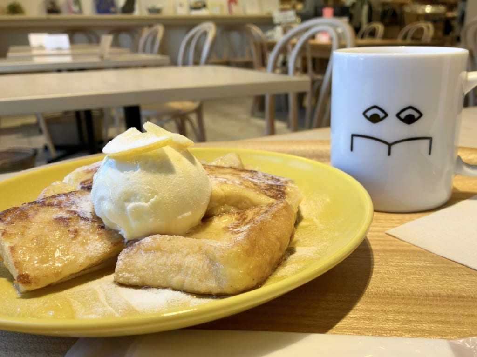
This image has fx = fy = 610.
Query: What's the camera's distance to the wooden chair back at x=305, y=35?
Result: 2.14 m
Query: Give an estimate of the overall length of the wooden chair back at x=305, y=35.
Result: 0.45 m
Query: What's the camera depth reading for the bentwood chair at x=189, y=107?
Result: 2.65 m
